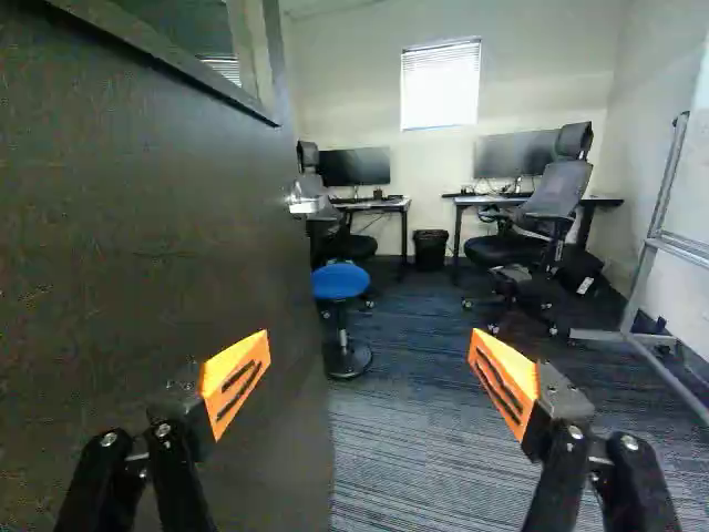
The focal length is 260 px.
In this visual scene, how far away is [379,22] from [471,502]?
350.4 centimetres

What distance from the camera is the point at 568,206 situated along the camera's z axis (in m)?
1.537

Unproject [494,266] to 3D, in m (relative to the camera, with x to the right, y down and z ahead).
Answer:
(0.833, -0.071, 1.687)

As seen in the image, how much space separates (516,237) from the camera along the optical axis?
1842 millimetres

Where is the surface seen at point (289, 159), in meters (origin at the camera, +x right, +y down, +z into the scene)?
(-0.167, -0.266, 0.591)

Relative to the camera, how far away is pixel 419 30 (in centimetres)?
236.7

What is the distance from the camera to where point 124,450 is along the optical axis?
9.9cm

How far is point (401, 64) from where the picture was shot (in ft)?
8.162

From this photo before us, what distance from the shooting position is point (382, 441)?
109.0 cm

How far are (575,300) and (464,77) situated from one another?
218.0 centimetres

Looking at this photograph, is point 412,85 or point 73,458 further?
point 412,85

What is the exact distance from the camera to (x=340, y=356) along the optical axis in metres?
1.521

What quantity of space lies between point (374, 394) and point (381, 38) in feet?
10.067

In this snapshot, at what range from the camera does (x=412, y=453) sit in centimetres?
103.7

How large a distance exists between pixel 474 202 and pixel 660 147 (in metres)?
1.178

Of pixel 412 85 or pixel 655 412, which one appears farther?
pixel 412 85

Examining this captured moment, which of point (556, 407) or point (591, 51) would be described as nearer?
point (556, 407)

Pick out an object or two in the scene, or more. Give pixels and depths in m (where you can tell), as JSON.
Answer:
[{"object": "office chair", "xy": [543, 211]}, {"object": "door", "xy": [144, 222], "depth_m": 0.212}, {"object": "blue stool", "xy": [340, 282], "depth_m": 1.295}, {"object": "bin", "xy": [430, 248], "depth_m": 2.786}, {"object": "metal stand", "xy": [654, 233], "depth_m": 1.281}, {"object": "metal handle", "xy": [301, 205], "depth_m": 0.598}]
